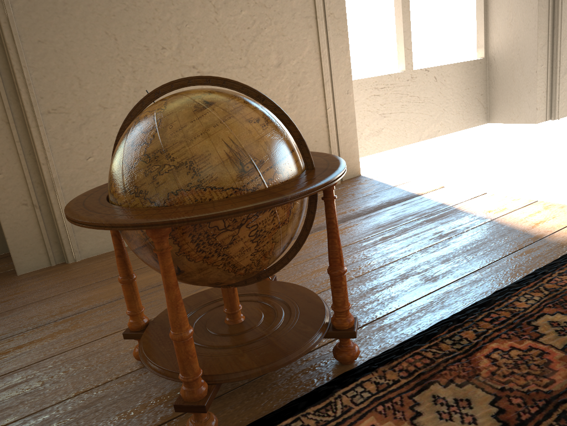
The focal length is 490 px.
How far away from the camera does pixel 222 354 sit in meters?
2.22

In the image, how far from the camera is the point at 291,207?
2075 mm

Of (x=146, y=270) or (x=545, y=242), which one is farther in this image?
(x=146, y=270)

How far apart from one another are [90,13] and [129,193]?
3022mm

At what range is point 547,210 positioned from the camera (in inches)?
162

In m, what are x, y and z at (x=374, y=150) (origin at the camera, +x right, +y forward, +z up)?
(1.39, 7.56, 1.12)

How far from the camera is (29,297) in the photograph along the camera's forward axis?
3.83 m

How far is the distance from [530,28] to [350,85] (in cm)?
390

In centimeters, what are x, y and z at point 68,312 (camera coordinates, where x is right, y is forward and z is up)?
(-152, 347, -63)

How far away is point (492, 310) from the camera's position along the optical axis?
8.77ft

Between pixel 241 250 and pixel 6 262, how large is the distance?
3.80 metres

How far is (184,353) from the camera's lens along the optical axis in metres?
1.92

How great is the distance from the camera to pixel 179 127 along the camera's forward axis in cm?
191

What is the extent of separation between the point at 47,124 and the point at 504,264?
378 cm

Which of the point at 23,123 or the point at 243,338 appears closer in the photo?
the point at 243,338

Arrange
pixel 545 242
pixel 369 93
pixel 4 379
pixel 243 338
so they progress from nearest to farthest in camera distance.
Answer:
pixel 243 338 → pixel 4 379 → pixel 545 242 → pixel 369 93

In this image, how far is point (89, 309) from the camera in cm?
347

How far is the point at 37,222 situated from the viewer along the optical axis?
4382mm

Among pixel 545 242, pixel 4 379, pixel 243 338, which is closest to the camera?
pixel 243 338

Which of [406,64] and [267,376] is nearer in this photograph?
[267,376]

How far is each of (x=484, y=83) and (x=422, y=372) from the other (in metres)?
7.72

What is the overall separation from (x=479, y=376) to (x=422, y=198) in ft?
9.85

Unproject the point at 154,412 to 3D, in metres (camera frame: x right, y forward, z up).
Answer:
(-0.59, 2.26, -0.87)
